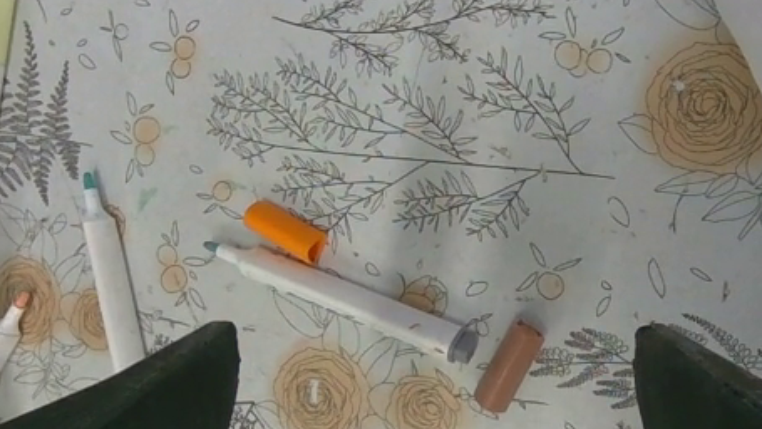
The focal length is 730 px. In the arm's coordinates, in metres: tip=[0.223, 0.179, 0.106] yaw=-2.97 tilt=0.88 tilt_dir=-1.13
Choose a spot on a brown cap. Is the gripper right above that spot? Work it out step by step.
Brown cap: pixel (506, 366)
Spot straight below the gripper: (531, 290)
Error right in the picture: about -0.006 m
Error up in the picture: about -0.025 m
Picture right, in the arm's axes = (cos(yaw), sin(yaw)) = (cos(-2.97), sin(-2.97)) = (-0.985, -0.171)
Picture up, in the arm's axes = (-sin(yaw), cos(yaw)) = (0.171, -0.985)
Move = error right * picture right + error up * picture up = -0.006 * (-0.985, -0.171) + (-0.025) * (0.171, -0.985) = (0.002, 0.026) m
New position = tip + move = (0.223, 0.179) + (0.002, 0.026) = (0.225, 0.205) m
Length of the move = sqrt(0.002^2 + 0.026^2) = 0.026 m
Lined up (within 0.02 m)? 0.026 >= 0.02, so no
